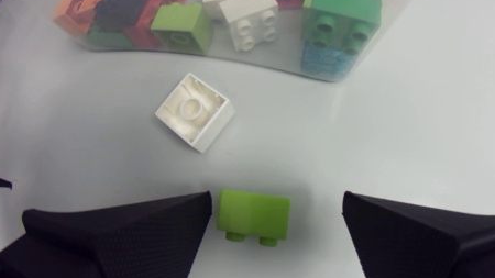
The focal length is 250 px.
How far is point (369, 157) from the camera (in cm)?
14.4
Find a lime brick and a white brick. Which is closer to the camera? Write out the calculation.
Lime brick: pixel (254, 215), depth ≈ 10.5 cm
White brick: pixel (194, 112), depth ≈ 13.1 cm
Depths: 10.5 < 13.1
Closer: lime brick
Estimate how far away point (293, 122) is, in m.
0.150
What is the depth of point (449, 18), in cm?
17.7
